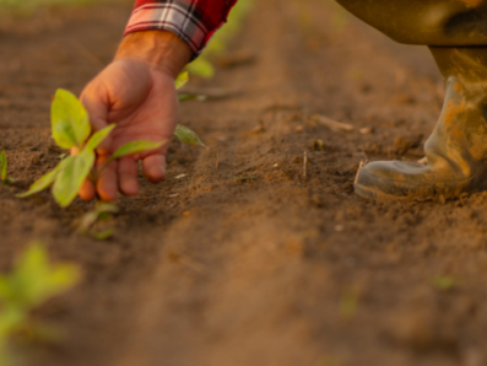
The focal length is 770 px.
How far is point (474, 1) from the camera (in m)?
0.761
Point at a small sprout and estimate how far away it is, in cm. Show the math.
Pixel: (80, 149)
Edge pixels: (54, 199), (86, 109)
Span in the image = sqrt((86 - 54)**2 + (199 - 109)**2) = 96 px
Physical span ~ 8.0 cm
Distance from the camera = focal length * physical span / span in the image = 770 * 8.0 / 96 = 64.2 cm
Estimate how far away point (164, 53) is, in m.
0.749
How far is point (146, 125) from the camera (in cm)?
73.1
